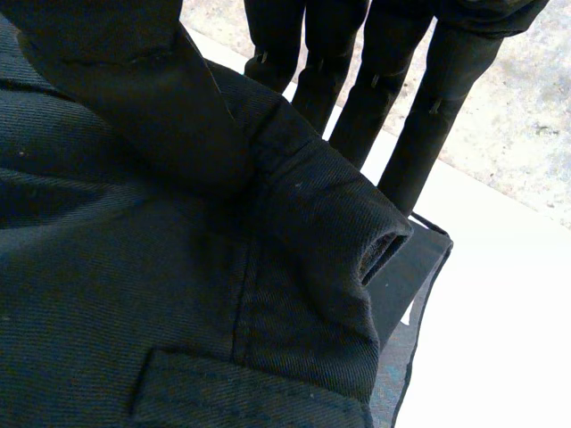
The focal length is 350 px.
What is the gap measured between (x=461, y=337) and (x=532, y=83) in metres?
0.38

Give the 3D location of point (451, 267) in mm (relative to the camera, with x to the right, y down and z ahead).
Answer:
(191, 63, 396)

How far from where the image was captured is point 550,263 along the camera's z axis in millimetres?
464

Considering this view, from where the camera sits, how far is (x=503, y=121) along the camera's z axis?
20.26 inches

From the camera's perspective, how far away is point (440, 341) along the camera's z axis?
325mm

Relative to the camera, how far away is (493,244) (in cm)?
45.2

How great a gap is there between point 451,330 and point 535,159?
0.34 meters

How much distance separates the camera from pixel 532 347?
355 mm

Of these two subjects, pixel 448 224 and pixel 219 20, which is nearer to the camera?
pixel 448 224

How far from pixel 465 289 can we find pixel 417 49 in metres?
0.36

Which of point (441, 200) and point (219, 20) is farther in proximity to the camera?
point (219, 20)

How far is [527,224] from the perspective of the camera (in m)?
0.51

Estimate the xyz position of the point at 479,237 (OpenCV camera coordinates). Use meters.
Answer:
(0.255, 0.034, 0.452)

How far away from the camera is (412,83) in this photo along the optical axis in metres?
0.55

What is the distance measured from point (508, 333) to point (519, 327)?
0.063 feet

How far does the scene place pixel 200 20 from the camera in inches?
25.72

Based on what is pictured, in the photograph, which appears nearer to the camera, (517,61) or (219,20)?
(517,61)
